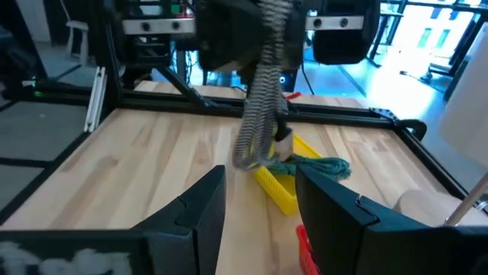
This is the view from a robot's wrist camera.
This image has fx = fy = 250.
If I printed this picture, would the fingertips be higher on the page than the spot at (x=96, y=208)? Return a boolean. True.
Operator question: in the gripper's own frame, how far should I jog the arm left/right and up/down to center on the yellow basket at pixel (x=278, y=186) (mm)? Go 43 mm right and 147 mm down.
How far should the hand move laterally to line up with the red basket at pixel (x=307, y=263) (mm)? Something like 61 mm right.
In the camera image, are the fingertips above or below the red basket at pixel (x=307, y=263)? In the camera image, the fingertips are above the red basket at pixel (x=307, y=263).
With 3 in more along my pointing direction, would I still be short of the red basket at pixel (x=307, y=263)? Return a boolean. True
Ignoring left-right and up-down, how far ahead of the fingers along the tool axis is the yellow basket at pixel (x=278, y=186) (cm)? 23.0 cm forward.
